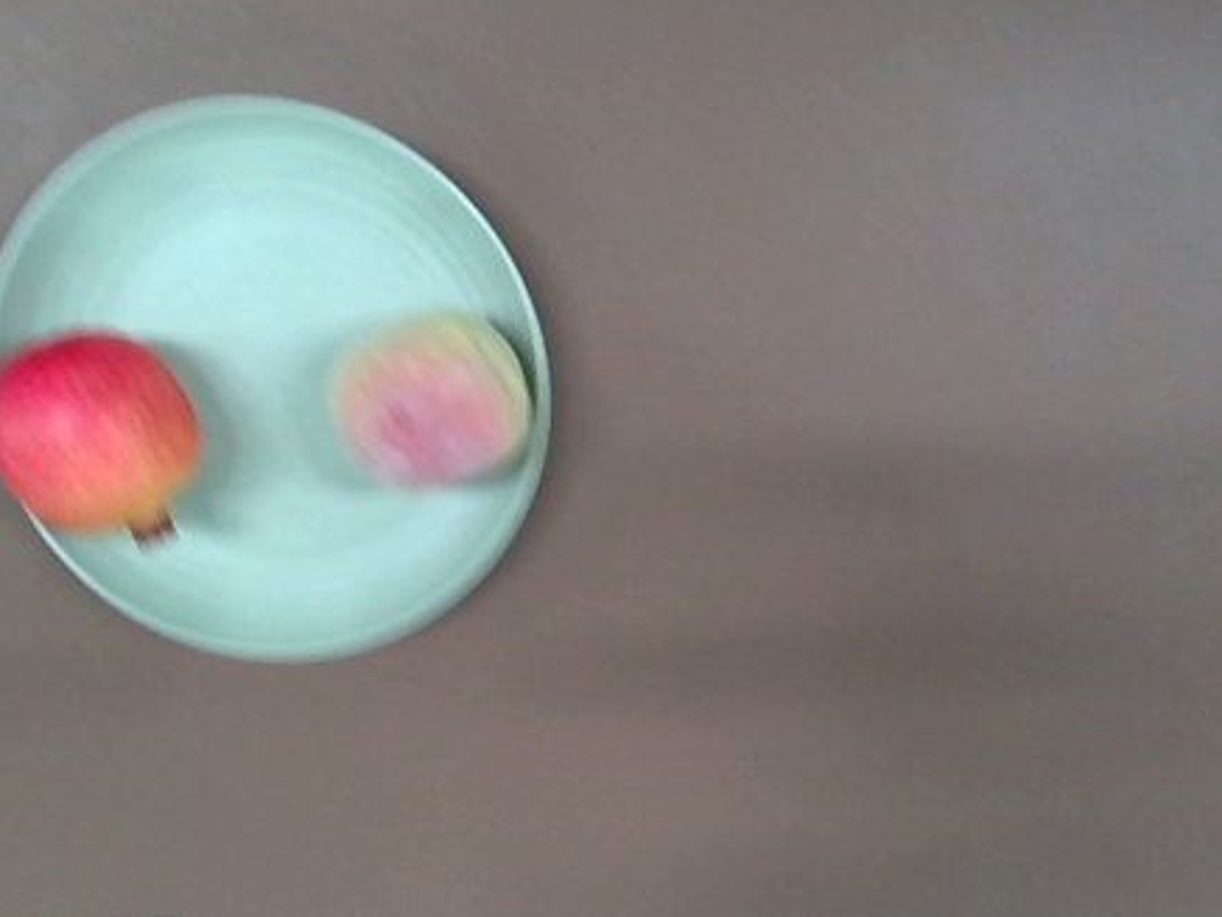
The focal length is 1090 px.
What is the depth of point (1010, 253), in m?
0.471
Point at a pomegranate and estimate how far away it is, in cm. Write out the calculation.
Location: (90, 426)
Edge pixels: (74, 529), (108, 331)
Size in pixels = sqrt((108 - 74)^2 + (529 - 331)^2) = 201 px
Actual size ≈ 7.9 cm
Depth = focal length * actual size / size in pixels = 1090 * 7.9 / 201 = 42.8 cm
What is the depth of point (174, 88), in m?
0.434
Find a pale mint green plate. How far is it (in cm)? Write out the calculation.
Location: (247, 233)
Edge pixels: (173, 107), (367, 646)
Size in pixels = sqrt((367 - 173)^2 + (646 - 107)^2) = 573 px
Actual size ≈ 22.9 cm
Depth = focal length * actual size / size in pixels = 1090 * 22.9 / 573 = 43.6 cm
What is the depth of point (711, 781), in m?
0.525
